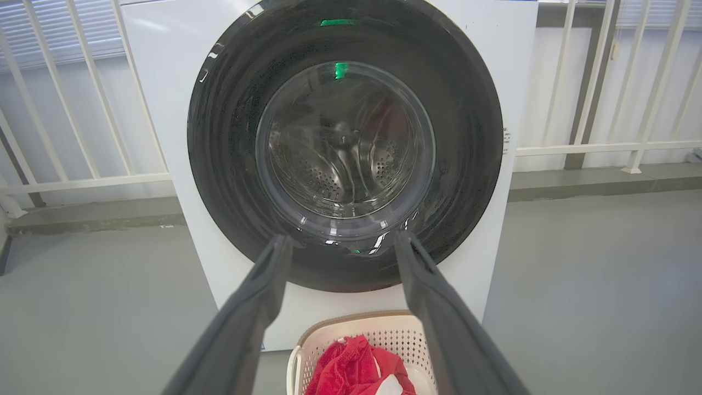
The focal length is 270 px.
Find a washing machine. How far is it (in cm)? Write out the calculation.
Location: (337, 105)
Opposite edges: (172, 175), (510, 175)
Span in pixels = 510 − 172 = 338 px
Actual span ≈ 56.3 cm
Depth = focal length × actual span ÷ span in pixels = 270 × 56.3 ÷ 338 = 45.0 cm
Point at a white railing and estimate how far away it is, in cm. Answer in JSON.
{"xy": [96, 181], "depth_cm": 126.1}
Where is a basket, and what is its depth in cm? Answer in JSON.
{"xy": [391, 328], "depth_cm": 54.2}
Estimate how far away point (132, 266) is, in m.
0.967
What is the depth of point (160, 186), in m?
1.340
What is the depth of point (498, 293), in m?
0.743
